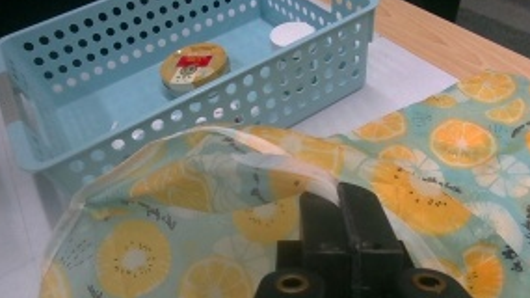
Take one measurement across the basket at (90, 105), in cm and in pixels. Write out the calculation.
Actual size ~ 29.2 cm
Edges: (4, 118), (374, 5)
Size in pixels = sqrt((374 - 4)**2 + (118 - 5)**2) = 387 px
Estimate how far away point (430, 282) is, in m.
0.074
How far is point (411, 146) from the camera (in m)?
0.329
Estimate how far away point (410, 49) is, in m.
0.457
